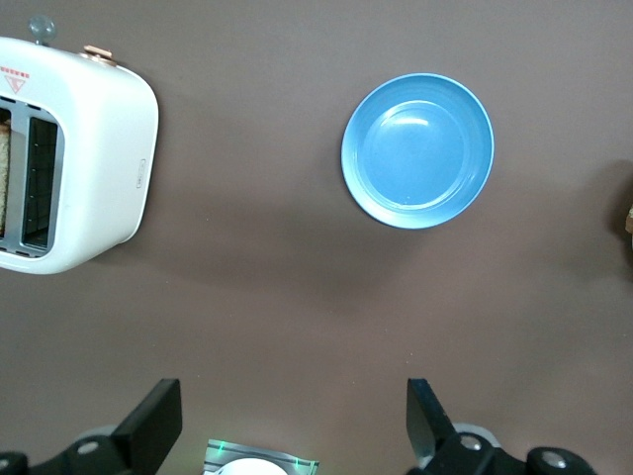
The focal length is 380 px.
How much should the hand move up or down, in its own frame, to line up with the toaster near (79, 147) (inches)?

5.2 in up

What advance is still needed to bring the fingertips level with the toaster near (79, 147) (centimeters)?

20.6 cm

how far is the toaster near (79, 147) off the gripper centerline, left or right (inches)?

8.5 in to the left

